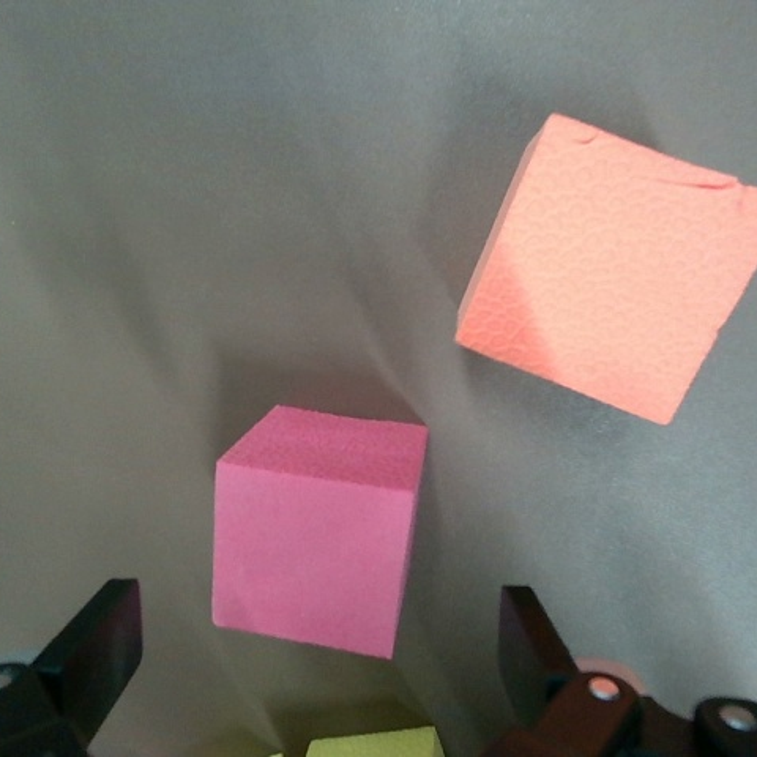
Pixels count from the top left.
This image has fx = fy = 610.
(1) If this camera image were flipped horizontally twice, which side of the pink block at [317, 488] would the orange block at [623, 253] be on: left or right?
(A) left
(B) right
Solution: (B)
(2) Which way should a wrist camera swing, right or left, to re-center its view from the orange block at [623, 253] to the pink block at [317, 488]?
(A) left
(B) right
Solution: (A)
